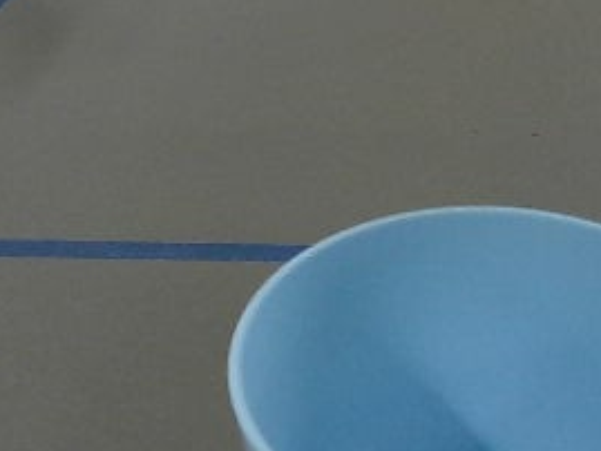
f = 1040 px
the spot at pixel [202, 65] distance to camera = 17.9 inches
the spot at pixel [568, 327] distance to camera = 7.2 inches
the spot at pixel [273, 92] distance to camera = 16.9 inches
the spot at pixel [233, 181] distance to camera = 14.5 inches
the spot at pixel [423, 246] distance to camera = 7.1 inches
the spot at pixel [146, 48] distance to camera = 18.7 inches
